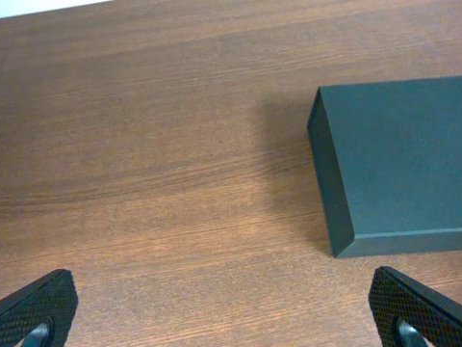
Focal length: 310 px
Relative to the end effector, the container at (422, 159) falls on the right.
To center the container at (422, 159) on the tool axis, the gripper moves 20.0 cm right and 5.3 cm down.
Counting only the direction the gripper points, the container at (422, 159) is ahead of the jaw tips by 21.9 cm.
